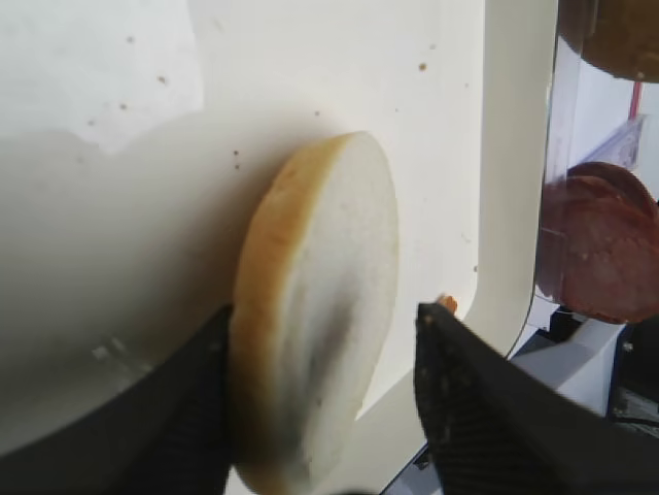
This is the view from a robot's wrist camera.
Query: What margin of depth does the point at x=523, y=270 have over the point at x=428, y=96?
Result: 2.2 in.
Query: Please compare the point at x=636, y=289 and the point at x=130, y=54 and say which is nearer to the camera.
Result: The point at x=130, y=54.
Query: In this picture, how far from the camera is the point at x=118, y=119?
Result: 4.2 in.
Query: What is the distance between the camera and the point at x=100, y=131?
Result: 4.1 in.
Query: camera to the point at x=47, y=288 distance pls
Result: 4.2 in.
Query: Distance from the point at x=130, y=54 to the point at x=636, y=289?
Result: 8.4 in.
